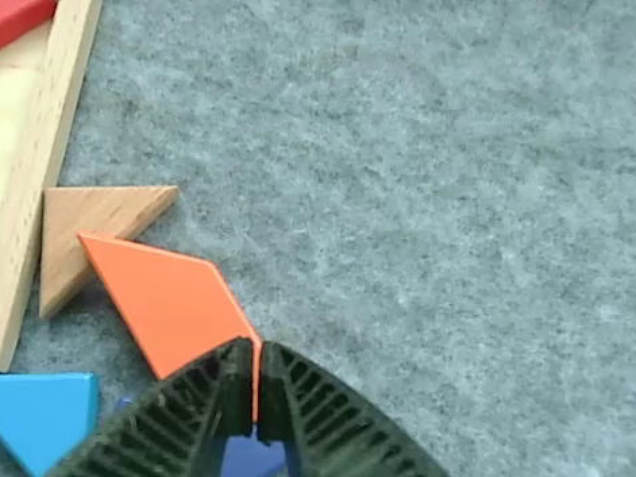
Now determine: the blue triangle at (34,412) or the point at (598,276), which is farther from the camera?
the point at (598,276)

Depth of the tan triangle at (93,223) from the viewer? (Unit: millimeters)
157 millimetres

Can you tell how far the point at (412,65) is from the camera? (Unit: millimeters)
196 millimetres

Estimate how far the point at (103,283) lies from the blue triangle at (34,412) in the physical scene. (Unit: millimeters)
33 millimetres

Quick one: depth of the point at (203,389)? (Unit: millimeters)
113 millimetres

